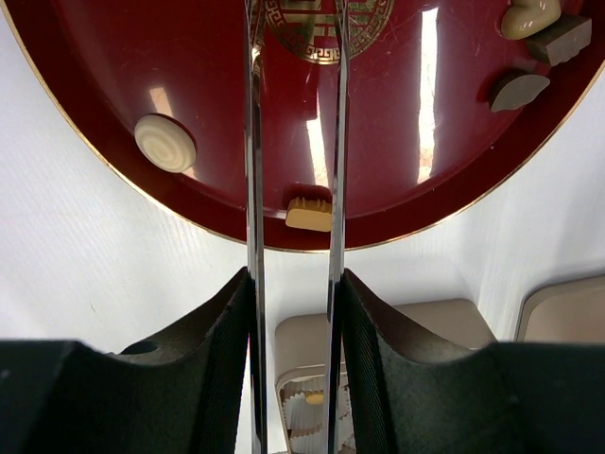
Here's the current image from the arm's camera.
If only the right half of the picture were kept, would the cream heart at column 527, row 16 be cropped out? No.
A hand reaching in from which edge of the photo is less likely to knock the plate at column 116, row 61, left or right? Right.
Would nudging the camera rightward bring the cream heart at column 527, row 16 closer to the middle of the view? Yes.
